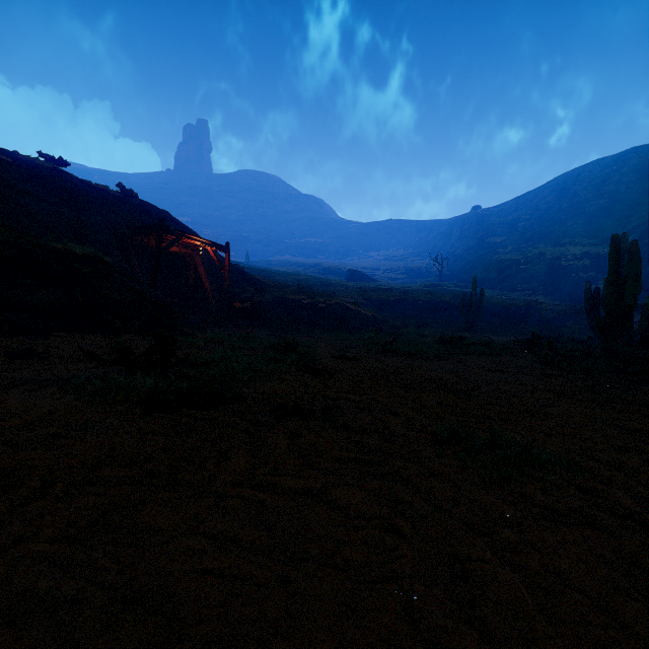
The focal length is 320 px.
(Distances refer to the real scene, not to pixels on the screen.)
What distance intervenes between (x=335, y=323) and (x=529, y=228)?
71141 mm

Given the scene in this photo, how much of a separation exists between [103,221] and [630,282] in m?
20.1

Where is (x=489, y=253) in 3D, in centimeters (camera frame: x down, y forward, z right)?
(-1490, 6762, 3434)

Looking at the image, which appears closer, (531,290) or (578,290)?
(578,290)

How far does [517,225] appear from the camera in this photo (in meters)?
74.9

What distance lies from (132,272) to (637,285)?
18751 millimetres

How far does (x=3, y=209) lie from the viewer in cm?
1148

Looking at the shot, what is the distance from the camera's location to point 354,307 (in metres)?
22.3

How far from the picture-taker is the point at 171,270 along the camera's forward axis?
68.8 ft

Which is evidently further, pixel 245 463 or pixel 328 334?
pixel 328 334

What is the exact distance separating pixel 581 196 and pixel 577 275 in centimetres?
3846

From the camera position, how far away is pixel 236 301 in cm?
1952

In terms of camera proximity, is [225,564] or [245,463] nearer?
[225,564]

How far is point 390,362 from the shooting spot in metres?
6.87

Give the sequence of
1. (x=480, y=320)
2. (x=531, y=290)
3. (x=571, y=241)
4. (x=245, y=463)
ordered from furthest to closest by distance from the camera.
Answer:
(x=571, y=241) → (x=531, y=290) → (x=480, y=320) → (x=245, y=463)

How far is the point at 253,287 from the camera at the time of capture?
2419 centimetres

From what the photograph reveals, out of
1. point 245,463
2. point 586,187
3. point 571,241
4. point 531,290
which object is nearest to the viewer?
point 245,463

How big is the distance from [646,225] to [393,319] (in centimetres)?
5138

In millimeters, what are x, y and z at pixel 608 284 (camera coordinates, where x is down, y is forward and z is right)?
(-1167, 9453, 8286)

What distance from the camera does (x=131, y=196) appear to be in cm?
2036

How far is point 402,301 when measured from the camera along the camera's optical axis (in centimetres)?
3253

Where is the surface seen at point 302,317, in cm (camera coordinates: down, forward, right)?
(-40, 1980, -133)

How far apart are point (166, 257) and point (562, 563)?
73.2 ft
